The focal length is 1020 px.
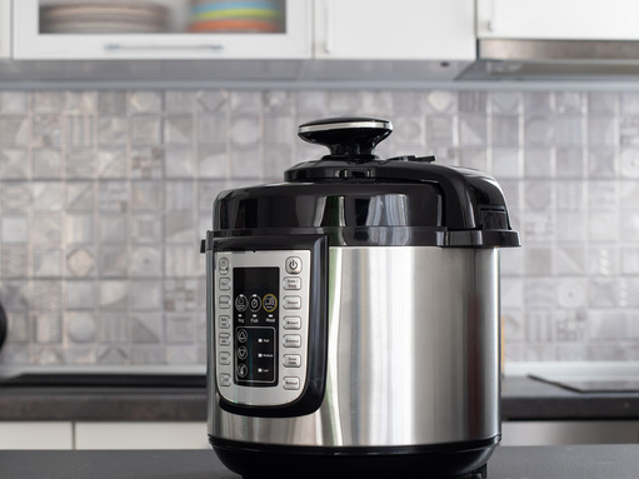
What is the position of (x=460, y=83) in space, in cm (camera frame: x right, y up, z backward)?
(34, 38, -248)

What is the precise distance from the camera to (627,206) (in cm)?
254

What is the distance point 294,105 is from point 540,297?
765mm

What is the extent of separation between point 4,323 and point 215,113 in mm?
707

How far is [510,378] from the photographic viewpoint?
2.41 m

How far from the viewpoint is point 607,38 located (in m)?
2.18

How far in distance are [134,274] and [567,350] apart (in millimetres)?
1075

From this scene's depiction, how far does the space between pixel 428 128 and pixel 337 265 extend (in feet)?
5.72

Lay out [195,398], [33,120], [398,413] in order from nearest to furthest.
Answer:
[398,413] → [195,398] → [33,120]

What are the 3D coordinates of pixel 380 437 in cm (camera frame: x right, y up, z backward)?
(5, -15, -80)

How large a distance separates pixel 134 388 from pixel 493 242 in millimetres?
1397

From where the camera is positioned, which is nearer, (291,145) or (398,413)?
(398,413)

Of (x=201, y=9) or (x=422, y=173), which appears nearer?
(x=422, y=173)

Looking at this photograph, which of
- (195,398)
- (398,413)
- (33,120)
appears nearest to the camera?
(398,413)

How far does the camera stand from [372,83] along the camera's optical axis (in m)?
2.47

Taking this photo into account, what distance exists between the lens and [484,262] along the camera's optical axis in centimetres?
86

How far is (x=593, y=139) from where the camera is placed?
2.54 metres

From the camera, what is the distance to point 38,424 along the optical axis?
1961 millimetres

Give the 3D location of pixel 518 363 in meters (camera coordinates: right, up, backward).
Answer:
(0.48, -0.30, -2.50)

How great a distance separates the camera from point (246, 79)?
2.46m

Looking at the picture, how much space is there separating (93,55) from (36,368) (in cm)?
79

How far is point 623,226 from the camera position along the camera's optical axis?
2.54m

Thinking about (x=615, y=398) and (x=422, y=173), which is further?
(x=615, y=398)
